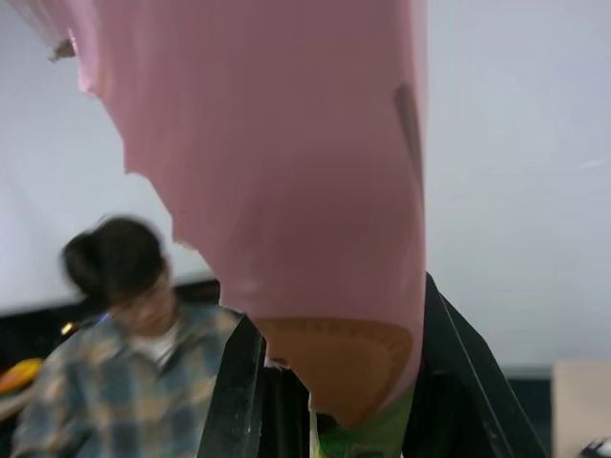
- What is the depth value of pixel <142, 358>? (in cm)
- Around 86.6 centimeters.
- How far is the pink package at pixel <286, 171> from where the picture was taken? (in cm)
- I'd estimate 5.5 centimeters.
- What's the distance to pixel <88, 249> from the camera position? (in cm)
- About 82.2 centimeters from the camera.
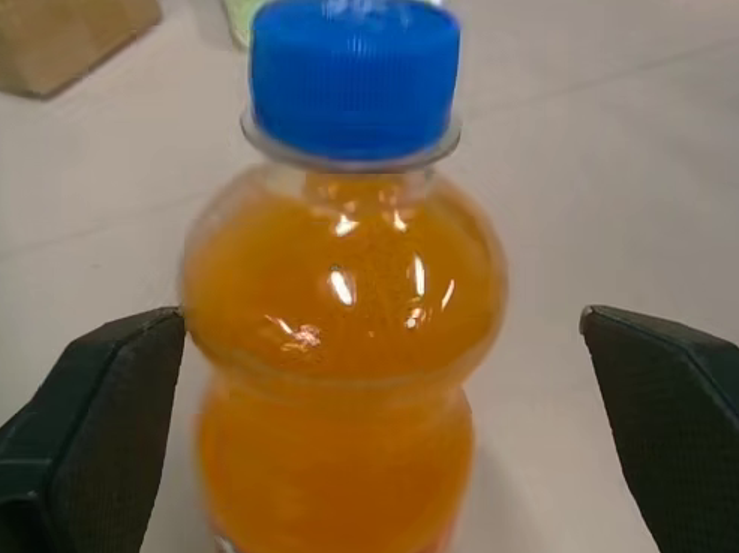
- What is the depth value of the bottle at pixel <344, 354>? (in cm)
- Around 8.7 centimeters.
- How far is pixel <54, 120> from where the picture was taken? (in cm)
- I'd estimate 35.6 centimeters.
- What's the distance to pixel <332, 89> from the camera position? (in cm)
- About 7.2 centimeters from the camera.
